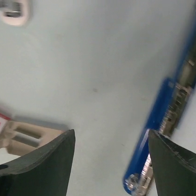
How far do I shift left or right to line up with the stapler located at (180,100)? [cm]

Right: 7.0 cm.

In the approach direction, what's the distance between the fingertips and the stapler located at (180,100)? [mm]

44 mm.

